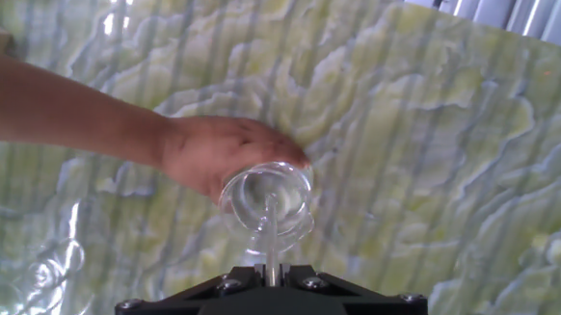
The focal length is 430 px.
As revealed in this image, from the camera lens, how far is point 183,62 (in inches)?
21.49

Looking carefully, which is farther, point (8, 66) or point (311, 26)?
point (311, 26)

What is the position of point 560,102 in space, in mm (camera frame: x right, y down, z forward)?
(320, -63, 500)

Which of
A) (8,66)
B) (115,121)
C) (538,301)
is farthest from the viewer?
(538,301)

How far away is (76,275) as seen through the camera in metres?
0.629

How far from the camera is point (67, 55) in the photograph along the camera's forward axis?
0.563 meters

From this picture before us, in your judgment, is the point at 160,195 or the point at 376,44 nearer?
the point at 376,44

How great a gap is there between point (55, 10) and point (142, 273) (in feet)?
1.201

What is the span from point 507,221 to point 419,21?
26.3cm

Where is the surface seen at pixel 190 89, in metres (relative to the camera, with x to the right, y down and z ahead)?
(-0.114, -0.087, 0.552)

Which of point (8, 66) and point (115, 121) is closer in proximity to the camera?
point (8, 66)

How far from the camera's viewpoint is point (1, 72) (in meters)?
0.340

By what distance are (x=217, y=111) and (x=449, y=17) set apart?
0.296 metres

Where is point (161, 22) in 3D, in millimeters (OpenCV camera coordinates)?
(-147, -167, 539)

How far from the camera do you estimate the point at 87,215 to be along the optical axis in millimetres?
607

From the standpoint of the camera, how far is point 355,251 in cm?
56.7

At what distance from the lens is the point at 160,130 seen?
0.458 meters

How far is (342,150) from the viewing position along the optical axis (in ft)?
1.780

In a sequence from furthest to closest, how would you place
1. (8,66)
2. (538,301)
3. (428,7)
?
(538,301), (428,7), (8,66)

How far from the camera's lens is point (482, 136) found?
518 millimetres

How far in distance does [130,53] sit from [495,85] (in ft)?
1.456

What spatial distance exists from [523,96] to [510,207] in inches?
5.25

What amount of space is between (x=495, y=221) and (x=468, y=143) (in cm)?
10.3
